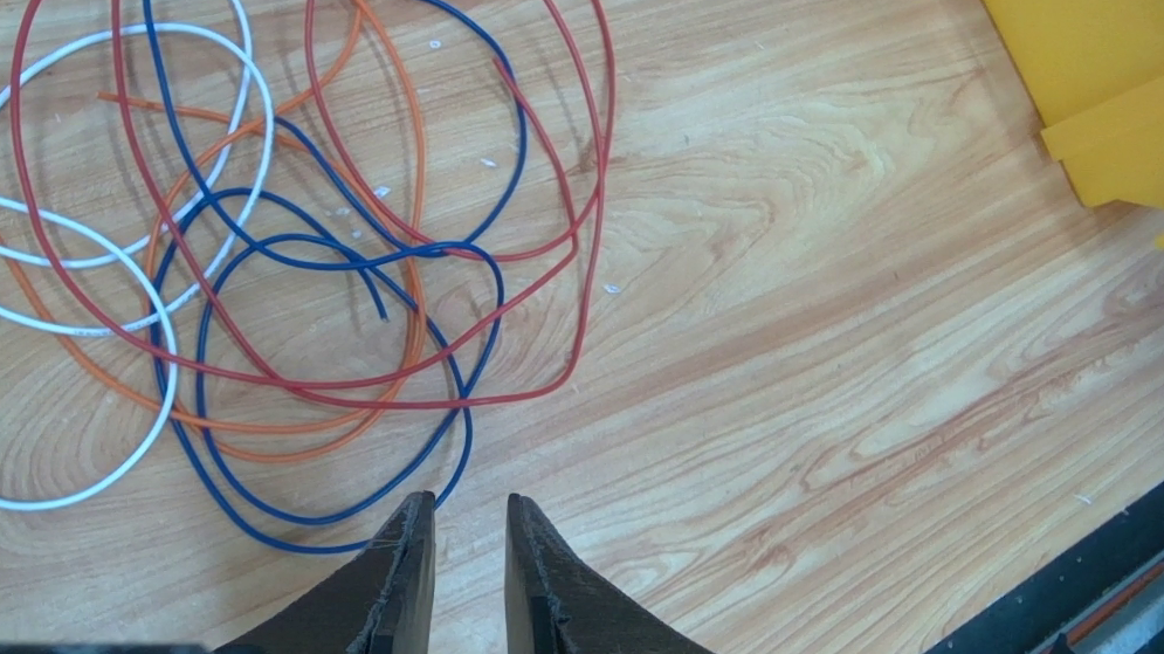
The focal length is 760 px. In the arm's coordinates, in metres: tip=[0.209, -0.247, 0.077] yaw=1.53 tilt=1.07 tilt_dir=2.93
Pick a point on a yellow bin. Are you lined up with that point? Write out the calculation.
Yellow bin: pixel (1109, 50)
Spot straight below the gripper: (396, 528)
Offset right in the picture: about 0.257 m
Offset up in the picture: about 0.181 m
Picture right, in the arm's axes = (cos(yaw), sin(yaw)) = (cos(1.53), sin(1.53)) = (0.041, 0.999)
Picture up, in the arm's axes = (-sin(yaw), cos(yaw)) = (-0.999, 0.041)
Move = offset right * picture right + offset up * picture up = 0.257 * (0.041, 0.999) + 0.181 * (-0.999, 0.041) = (-0.170, 0.264) m
Goal = tip + move = (0.209, -0.247) + (-0.170, 0.264) = (0.039, 0.017) m
Distance to move = sqrt((-0.170)^2 + 0.264^2) = 0.314 m
Lined up (within 0.02 m)? 0.314 >= 0.02, so no
